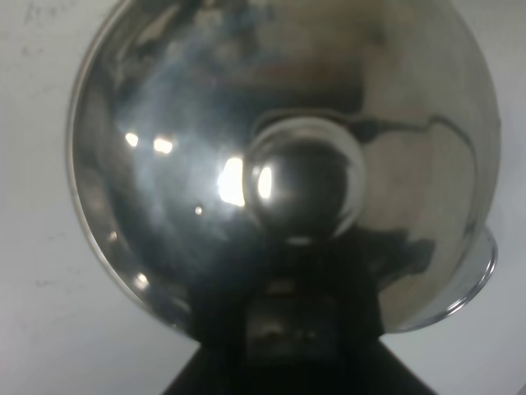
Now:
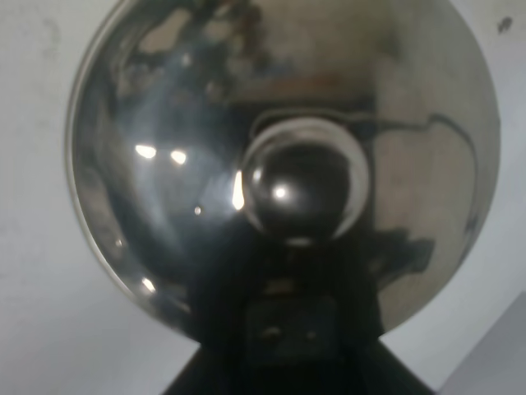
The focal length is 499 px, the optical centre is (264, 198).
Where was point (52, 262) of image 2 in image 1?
[94, 273]
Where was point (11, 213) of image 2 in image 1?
[59, 223]
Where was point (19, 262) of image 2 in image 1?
[64, 271]
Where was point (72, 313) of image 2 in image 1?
[110, 326]
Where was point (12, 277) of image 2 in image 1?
[57, 286]
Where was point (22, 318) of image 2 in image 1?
[64, 326]
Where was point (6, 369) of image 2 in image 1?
[46, 377]
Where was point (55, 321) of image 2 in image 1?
[94, 332]
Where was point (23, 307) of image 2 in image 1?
[65, 316]
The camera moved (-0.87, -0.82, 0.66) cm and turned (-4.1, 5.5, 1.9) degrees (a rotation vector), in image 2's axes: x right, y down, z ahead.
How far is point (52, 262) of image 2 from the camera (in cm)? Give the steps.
In image 1: (94, 273)
Lens distortion: small
With the camera's turn undone = (94, 273) rotated by (4.1, -5.5, -1.9) degrees = (42, 245)
Disparity in y = 245 - 262 = -17 px
Pixels from centre = 245 - 198 = 47 px
Depth = (focal length * move down - pixels from centre * move ahead) / disparity = (499 * (-0.82) - 47 * 0.66) / (-17) = (-409.18 - 31.02) / (-17) = -440.2 / (-17) = 25.9 cm
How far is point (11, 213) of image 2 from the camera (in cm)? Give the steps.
In image 1: (59, 223)
Lens distortion: small
With the camera's turn undone = (59, 223) rotated by (4.1, -5.5, -1.9) degrees = (1, 195)
Disparity in y = 195 - 213 = -18 px
Pixels from centre = 195 - 198 = -3 px
Depth = (focal length * move down - pixels from centre * move ahead) / disparity = (499 * (-0.82) - (-3) * 0.66) / (-18) = (-409.18 - (-1.98)) / (-18) = -407.2 / (-18) = 22.6 cm
